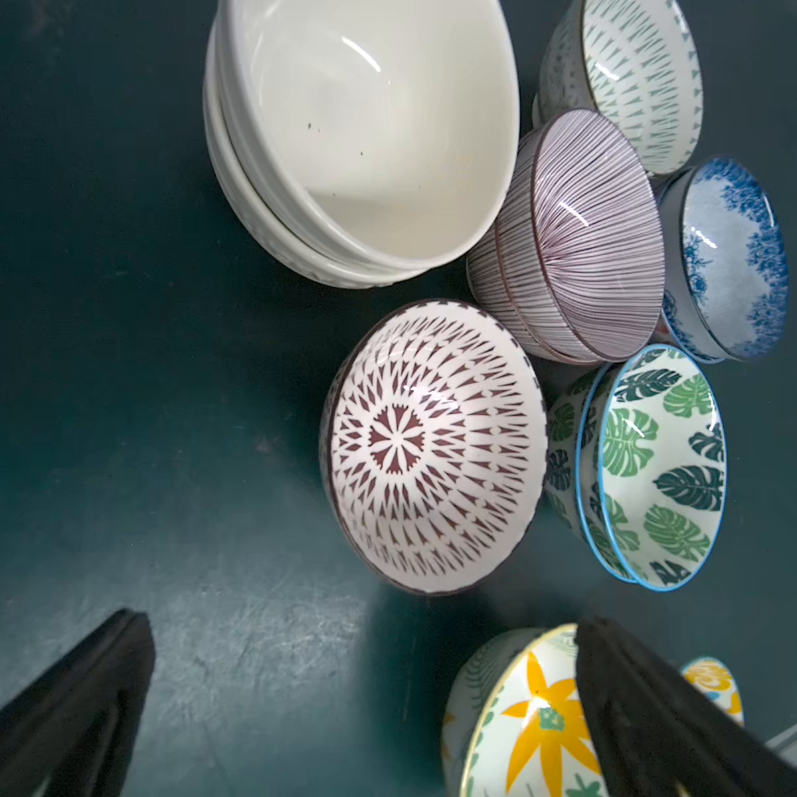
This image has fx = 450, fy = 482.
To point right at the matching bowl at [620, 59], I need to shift 15.7cm right and 13.3cm up.
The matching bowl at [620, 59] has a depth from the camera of 27.3cm.
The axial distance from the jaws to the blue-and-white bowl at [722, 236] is 23.8cm.
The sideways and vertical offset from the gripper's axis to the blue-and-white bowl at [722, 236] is 23.4cm right and 4.0cm up.
